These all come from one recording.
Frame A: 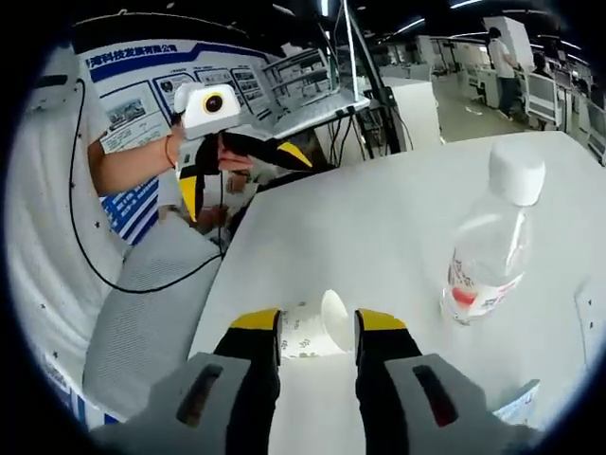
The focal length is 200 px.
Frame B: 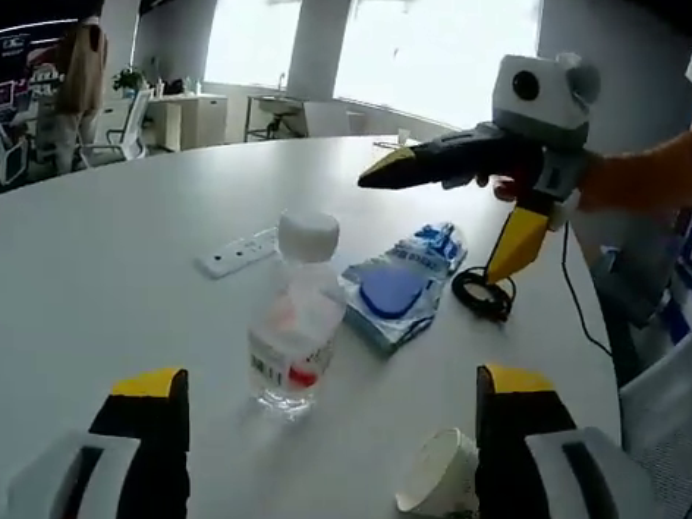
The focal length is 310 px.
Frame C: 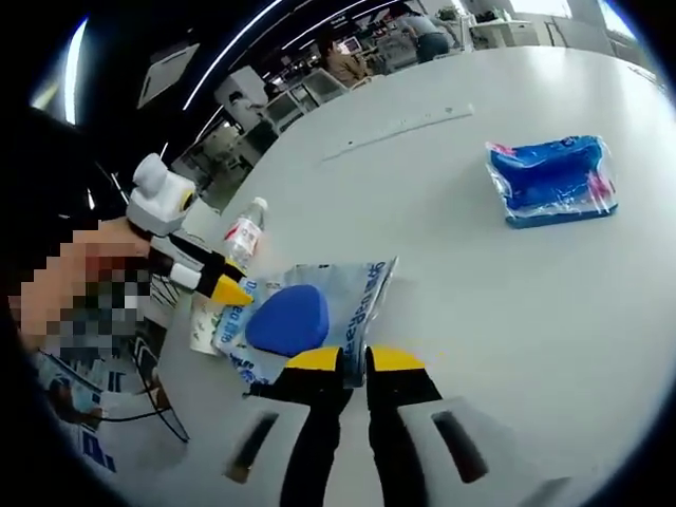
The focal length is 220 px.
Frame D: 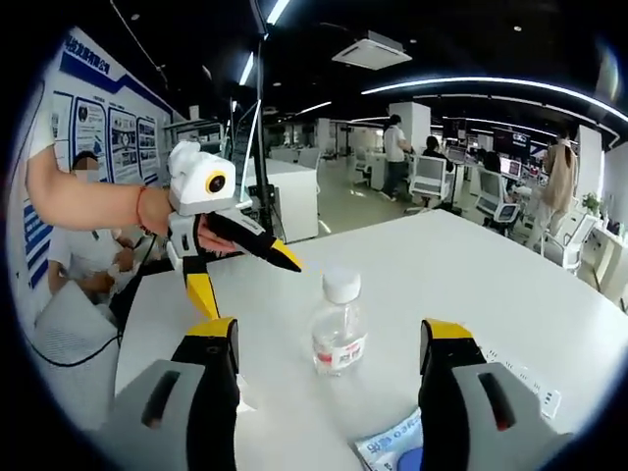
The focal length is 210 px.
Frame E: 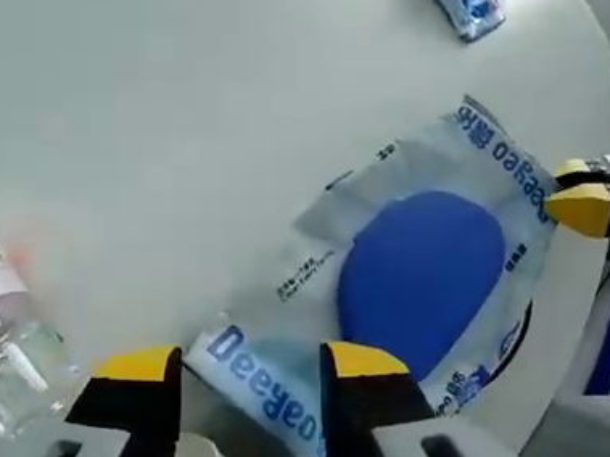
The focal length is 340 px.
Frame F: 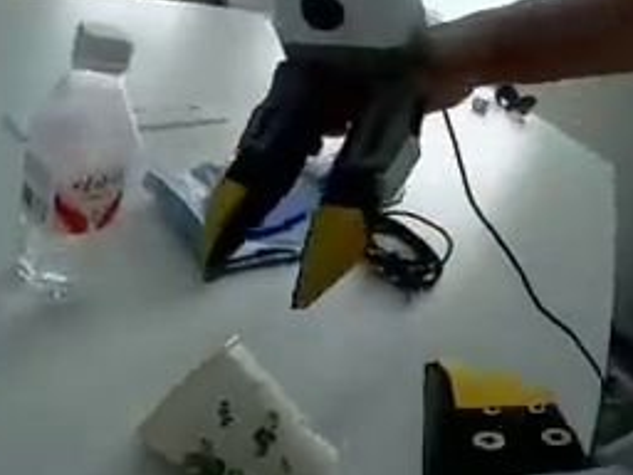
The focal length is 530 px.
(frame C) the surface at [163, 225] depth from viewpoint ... 17 centimetres
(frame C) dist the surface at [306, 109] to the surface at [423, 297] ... 289 centimetres
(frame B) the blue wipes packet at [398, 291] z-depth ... 41 centimetres
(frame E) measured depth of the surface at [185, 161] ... 14 centimetres
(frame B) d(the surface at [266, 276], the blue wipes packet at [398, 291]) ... 18 centimetres
